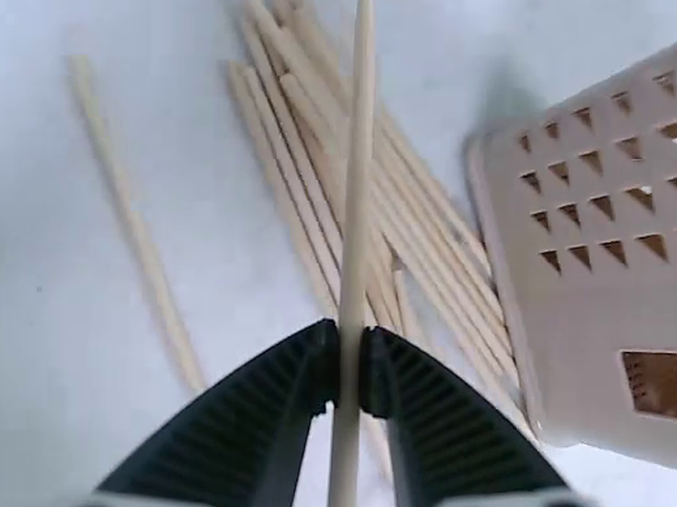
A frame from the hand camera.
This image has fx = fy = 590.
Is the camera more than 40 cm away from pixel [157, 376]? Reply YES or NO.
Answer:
NO
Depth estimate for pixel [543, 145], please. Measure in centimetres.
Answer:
21.4
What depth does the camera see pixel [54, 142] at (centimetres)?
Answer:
21.3
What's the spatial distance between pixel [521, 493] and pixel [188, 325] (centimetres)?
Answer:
16.1
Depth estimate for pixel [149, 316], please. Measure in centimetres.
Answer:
21.8
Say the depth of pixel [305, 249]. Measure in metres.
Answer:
0.236
